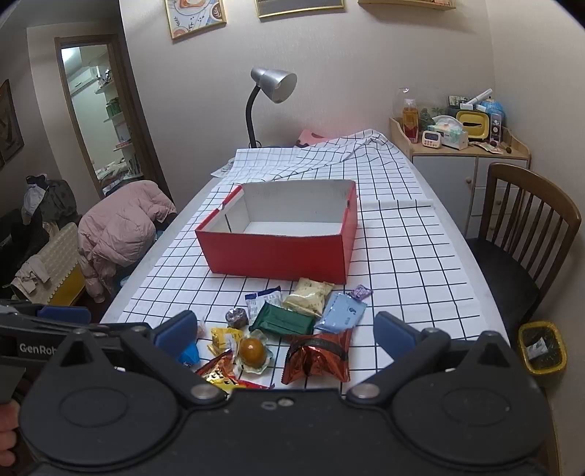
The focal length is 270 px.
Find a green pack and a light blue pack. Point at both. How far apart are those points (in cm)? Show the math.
Green pack: pixel (283, 318), depth ≈ 41.2 cm
Light blue pack: pixel (342, 311), depth ≈ 40.6 cm
Gap in the image plane ≈ 9.1 cm
Depth gap = 41.2 - 40.6 = 0.6 cm
Distance = √(gap in the image plane² + depth gap²) = √(9.1² + 0.6²) = 9.1 cm
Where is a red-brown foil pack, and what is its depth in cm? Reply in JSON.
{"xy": [318, 357], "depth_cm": 31.1}
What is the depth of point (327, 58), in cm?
100.4
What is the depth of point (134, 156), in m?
2.869
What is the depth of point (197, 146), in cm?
134.6
